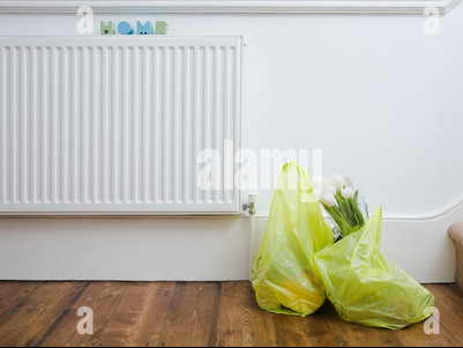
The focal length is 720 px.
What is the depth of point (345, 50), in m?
2.454
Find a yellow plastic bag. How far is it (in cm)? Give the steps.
Location: (291, 249)
Edge pixels: (286, 313), (297, 164)
Apparent span = √((297 − 286)² + (313 − 164)²) = 149 px
Actual span ≈ 46.0 cm
Distance = focal length × actual span / apparent span = 720 × 46.0 / 149 = 222.3 cm
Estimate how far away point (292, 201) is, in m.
2.247
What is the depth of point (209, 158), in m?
2.390
